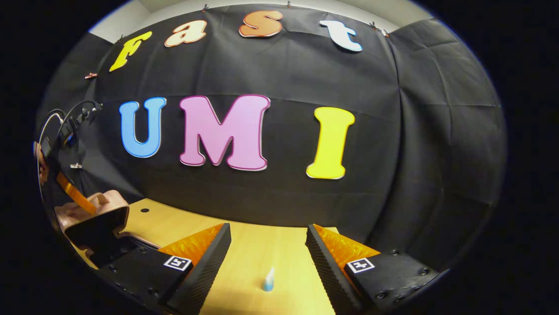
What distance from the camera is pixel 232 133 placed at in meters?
0.567

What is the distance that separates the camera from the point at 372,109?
22.32 inches

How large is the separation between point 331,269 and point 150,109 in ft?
2.682

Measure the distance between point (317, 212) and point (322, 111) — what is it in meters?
0.477

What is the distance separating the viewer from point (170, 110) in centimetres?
53.6

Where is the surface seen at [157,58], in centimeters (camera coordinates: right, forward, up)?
(-60.0, 47.1, 57.2)

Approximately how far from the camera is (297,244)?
558 millimetres

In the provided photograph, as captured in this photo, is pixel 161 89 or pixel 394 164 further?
pixel 394 164

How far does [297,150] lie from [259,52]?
476mm

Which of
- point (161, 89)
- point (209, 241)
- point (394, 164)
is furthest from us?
point (394, 164)

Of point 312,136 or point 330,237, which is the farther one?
point 312,136

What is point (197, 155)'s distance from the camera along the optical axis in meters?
0.579

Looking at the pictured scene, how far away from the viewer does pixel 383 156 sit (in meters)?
0.605

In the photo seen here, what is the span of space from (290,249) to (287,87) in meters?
0.695

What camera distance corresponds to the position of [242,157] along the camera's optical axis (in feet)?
1.928

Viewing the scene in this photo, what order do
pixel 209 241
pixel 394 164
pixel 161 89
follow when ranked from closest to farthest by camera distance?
pixel 209 241
pixel 161 89
pixel 394 164

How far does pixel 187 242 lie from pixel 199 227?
63.7 cm

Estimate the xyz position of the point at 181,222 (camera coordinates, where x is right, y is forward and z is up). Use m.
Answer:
(-0.448, 0.587, -0.349)

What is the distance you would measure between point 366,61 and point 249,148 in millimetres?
684

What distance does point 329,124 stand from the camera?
0.574 metres

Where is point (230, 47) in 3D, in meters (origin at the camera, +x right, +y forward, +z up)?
(-0.197, 0.501, 0.530)

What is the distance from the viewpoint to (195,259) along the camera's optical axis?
73 mm
